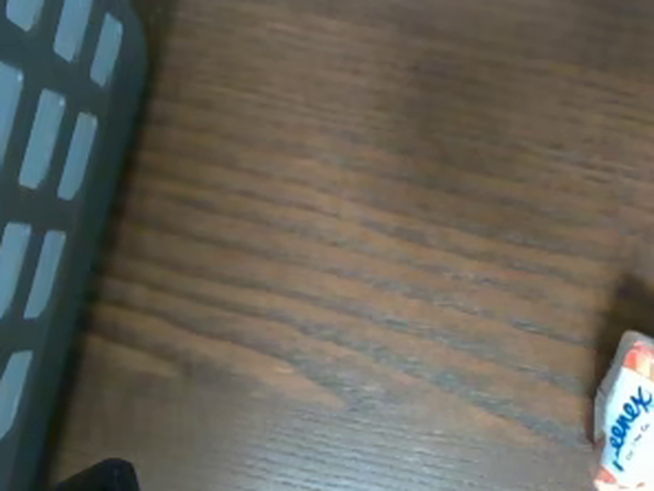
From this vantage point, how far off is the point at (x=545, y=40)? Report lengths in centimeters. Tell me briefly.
Measured from the camera, the point at (x=545, y=40) is 25.9cm away.

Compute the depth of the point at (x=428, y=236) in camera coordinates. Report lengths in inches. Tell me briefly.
The point at (x=428, y=236) is at a depth of 10.2in.

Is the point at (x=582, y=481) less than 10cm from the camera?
nope

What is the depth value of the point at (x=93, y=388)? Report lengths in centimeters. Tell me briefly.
Measured from the camera, the point at (x=93, y=388) is 27.9cm away.

